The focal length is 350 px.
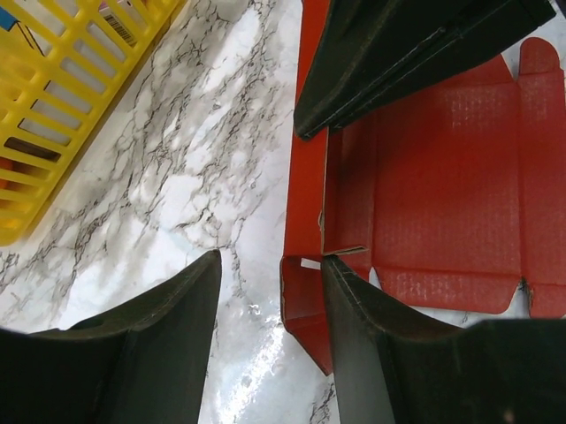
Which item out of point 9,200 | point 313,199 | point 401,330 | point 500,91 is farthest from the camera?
point 9,200

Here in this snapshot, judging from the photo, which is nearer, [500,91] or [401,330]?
[401,330]

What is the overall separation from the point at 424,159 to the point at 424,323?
0.16 m

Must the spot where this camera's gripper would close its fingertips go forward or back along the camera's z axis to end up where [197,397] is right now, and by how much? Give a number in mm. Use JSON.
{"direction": "back", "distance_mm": 39}

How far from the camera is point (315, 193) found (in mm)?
133

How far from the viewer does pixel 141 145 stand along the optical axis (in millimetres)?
266

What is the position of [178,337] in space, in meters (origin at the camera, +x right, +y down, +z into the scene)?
(-0.028, 0.032, 0.090)

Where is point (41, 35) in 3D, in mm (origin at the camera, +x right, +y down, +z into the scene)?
(-142, -105, 200)

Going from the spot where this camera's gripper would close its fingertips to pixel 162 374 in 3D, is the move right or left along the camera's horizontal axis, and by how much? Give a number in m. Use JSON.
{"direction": "left", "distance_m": 0.022}

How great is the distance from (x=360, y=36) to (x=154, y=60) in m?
0.22

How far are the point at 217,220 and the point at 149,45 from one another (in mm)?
165

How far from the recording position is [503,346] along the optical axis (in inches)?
1.27

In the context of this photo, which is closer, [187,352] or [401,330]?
[401,330]

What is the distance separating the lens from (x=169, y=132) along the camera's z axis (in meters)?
0.26

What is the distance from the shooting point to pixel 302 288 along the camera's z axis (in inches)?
6.11

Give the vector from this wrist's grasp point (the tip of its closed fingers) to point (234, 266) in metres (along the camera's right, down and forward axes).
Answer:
(-0.027, 0.014, 0.081)

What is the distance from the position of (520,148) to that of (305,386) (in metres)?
0.19

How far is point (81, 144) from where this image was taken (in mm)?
266

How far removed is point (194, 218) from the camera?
243 millimetres

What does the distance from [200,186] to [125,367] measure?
0.20 meters

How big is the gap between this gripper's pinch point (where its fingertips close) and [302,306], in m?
0.03

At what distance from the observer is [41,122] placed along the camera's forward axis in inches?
8.92

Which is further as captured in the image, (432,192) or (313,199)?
(432,192)

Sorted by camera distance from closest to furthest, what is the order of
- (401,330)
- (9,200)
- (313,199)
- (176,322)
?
1. (401,330)
2. (176,322)
3. (313,199)
4. (9,200)

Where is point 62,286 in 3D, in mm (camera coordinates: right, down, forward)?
(-166, 53, 256)

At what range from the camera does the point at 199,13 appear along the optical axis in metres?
0.28

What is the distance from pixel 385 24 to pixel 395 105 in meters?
0.14
